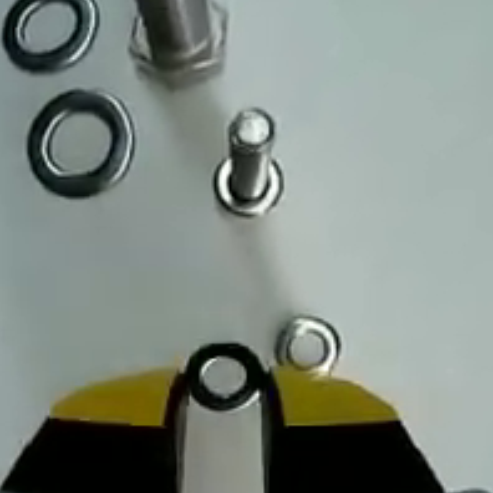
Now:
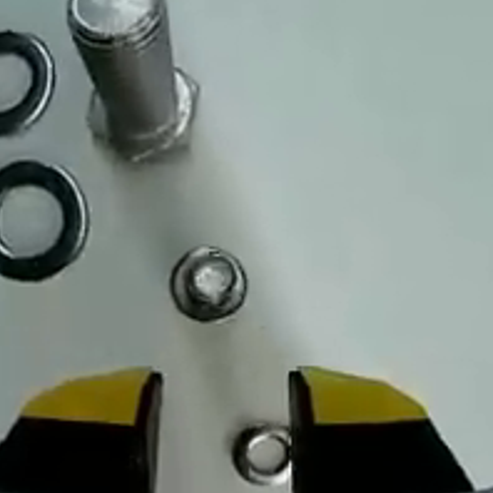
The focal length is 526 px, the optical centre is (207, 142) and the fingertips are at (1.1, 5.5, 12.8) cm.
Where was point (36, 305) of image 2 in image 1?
[89, 224]
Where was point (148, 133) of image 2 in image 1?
[186, 52]
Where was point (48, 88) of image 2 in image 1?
[92, 27]
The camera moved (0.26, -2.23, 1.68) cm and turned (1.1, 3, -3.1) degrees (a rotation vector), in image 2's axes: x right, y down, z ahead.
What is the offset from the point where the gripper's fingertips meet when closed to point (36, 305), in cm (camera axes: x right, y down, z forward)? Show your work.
Match in image 1: (89, 224)
Lens distortion: too large to triangulate
Depth by eye: about 14.1 cm
Right of the camera: about -4.9 cm
Down from the camera: about 4.7 cm
From the fingertips = (right, down, depth) - fingertips = (-4.9, 4.7, 14.1) - (1.1, 5.5, 12.8) = (-6.0, -0.8, 1.3) cm
Between the fingers? no
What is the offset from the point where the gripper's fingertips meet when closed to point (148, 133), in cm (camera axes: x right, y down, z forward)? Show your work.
Match in image 1: (186, 52)
Lens distortion: small
Without the rotation = (186, 52) rotated by (-1.1, -3, 3.1) degrees = (163, 60)
Parallax in y = 60 - 133 = -73 px
Pixels from centre = 60 - 142 = -82 px
Depth = (focal length * move down - pixels from centre * move ahead) / parallax = (526 * (-2.23) - (-82) * 1.68) / (-73) = (-1172.98 - (-137.76)) / (-73) = -1035.22 / (-73) = 14.2 cm
Right of the camera = (x - centre x) * depth / focal length = (148 - 207) * 14.2 / 526 = -1.6 cm
Down from the camera = (y - centre y) * depth / focal length = (133 - 142) * 14.2 / 526 = -0.2 cm
From the fingertips = (right, down, depth) - fingertips = (-1.6, -0.2, 14.2) - (1.1, 5.5, 12.8) = (-2.7, -5.7, 1.4) cm
Between the fingers? no
